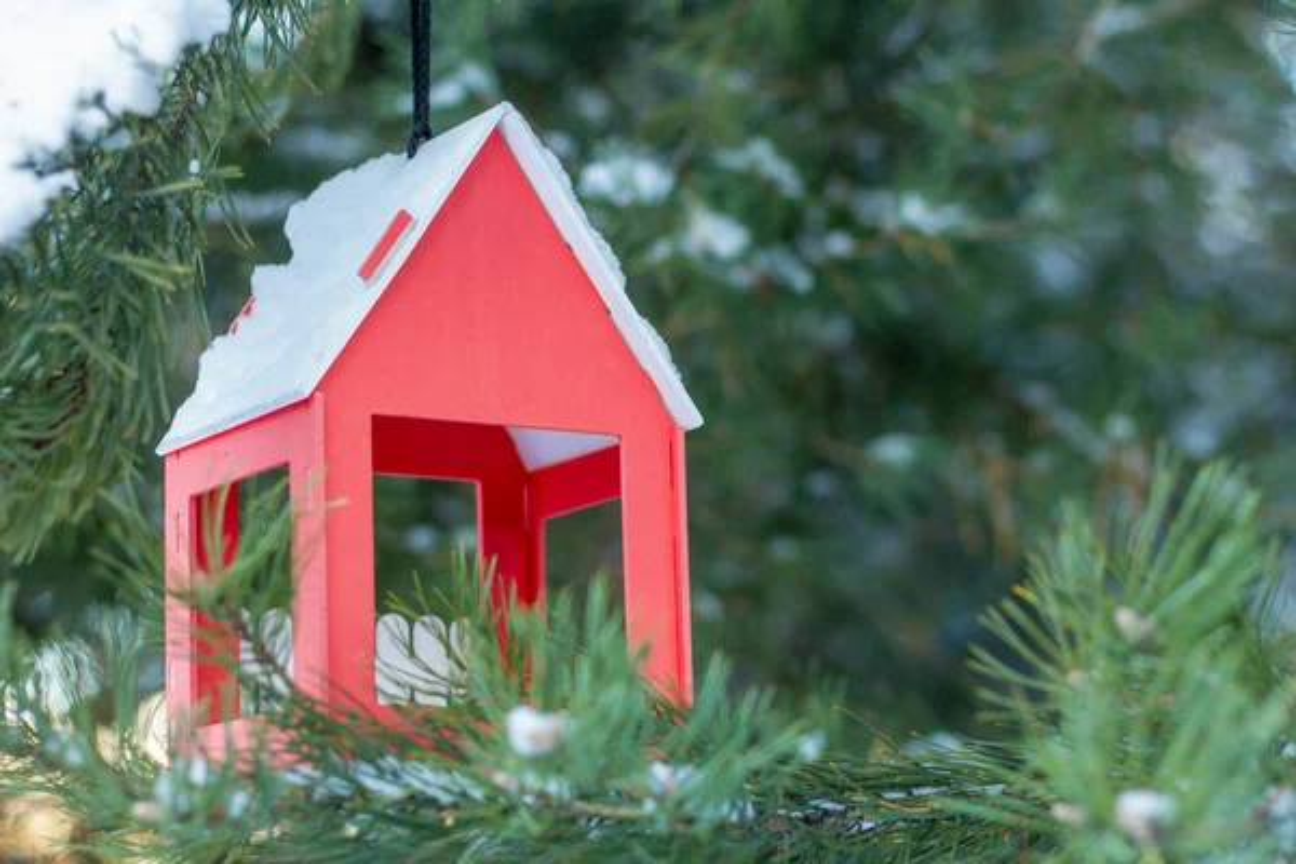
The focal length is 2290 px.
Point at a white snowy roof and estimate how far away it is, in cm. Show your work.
Location: (344, 297)
Endpoints: (201, 357), (599, 236)
Apparent size = sqrt((599 - 201)**2 + (357 - 236)**2) = 416 px
Real size ~ 15.4 cm
Depth = focal length * real size / apparent size = 2290 * 15.4 / 416 = 84.8 cm
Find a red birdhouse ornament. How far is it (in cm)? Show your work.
Location: (430, 394)
Endpoints: (167, 700), (595, 234)
Apparent size = sqrt((595 - 167)**2 + (700 - 234)**2) = 633 px
Real size ~ 23.2 cm
Depth = focal length * real size / apparent size = 2290 * 23.2 / 633 = 83.9 cm
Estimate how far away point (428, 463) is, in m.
1.097
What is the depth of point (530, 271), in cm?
84.2
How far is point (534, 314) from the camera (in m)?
0.839
